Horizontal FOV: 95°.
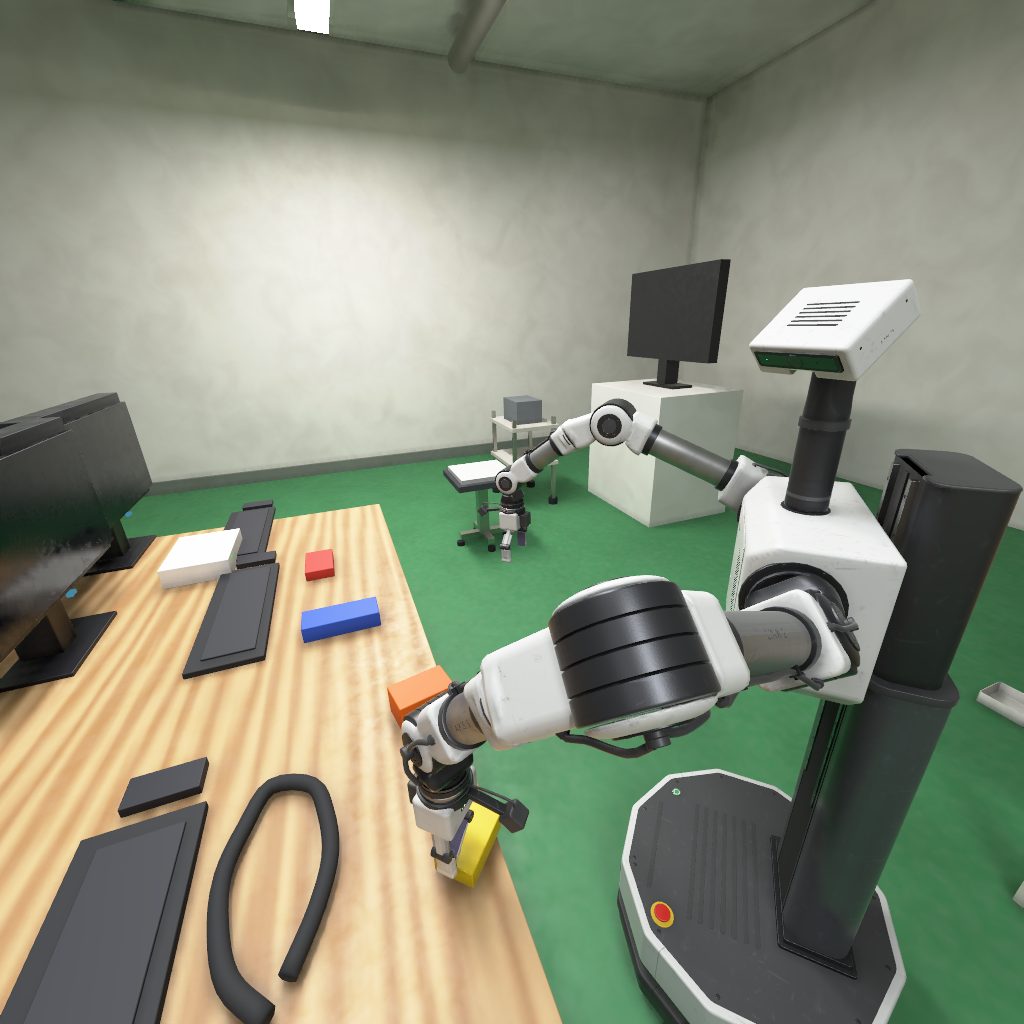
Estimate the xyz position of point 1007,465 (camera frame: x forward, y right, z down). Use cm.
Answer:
(327.7, 348.7, -32.7)

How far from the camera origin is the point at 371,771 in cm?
78.4

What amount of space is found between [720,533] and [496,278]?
3.498 meters

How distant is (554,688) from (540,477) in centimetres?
435.6

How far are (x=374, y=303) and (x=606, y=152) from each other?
2.935 m

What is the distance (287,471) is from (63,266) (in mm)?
2269

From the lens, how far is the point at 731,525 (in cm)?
346.1

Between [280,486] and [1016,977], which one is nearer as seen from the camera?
[1016,977]

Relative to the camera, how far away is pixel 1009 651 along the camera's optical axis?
2114 mm

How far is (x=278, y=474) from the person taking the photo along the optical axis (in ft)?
15.674

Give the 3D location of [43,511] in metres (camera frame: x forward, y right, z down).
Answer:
(1.022, -1.029, -0.001)

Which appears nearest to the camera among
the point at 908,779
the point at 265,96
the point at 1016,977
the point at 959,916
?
the point at 908,779

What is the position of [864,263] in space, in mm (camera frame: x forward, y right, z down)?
(3912, 2962, -2088)

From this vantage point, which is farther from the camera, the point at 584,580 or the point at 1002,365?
the point at 1002,365

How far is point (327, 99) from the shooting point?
155.43 inches

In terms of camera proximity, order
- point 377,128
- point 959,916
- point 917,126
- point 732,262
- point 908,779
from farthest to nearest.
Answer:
point 732,262 > point 377,128 > point 917,126 > point 959,916 > point 908,779

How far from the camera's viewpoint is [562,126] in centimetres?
466.9

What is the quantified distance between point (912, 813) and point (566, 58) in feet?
19.146

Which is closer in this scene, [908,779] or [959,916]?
[908,779]

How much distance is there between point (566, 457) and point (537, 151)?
121.21 inches

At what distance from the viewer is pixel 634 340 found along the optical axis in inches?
149.89

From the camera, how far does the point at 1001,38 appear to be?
2.976 metres

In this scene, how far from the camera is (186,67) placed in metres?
3.584
